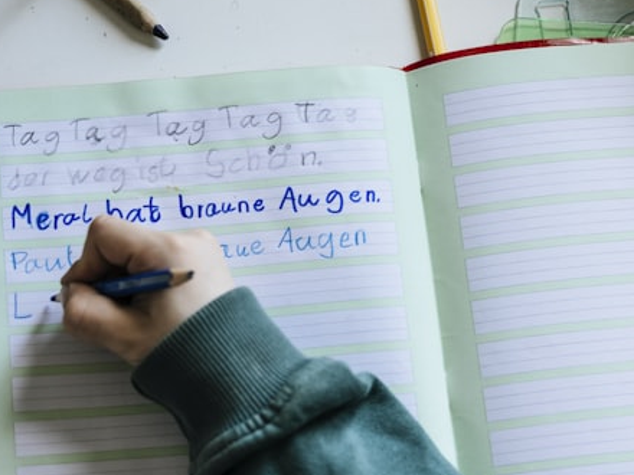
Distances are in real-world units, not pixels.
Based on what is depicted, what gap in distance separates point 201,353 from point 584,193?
10.5 inches

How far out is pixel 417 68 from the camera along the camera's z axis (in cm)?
79

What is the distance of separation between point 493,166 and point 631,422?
18cm

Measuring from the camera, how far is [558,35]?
82 cm

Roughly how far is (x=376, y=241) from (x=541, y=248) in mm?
100

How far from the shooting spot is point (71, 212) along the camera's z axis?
737 mm

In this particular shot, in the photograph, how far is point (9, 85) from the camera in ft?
2.53

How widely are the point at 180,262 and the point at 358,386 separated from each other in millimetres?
125

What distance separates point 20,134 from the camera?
748 millimetres

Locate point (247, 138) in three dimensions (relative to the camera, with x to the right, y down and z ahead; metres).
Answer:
(-0.04, -0.06, 0.76)

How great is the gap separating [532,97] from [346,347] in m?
0.20

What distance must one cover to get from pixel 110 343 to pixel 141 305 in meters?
0.03

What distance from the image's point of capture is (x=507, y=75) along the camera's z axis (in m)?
0.78

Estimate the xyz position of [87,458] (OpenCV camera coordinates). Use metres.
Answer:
(-0.14, 0.13, 0.70)

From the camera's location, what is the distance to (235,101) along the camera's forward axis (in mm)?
767

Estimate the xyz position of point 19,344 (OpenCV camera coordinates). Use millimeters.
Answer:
(-180, 65, 711)

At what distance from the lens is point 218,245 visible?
2.39 feet

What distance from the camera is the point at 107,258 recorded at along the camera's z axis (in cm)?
70
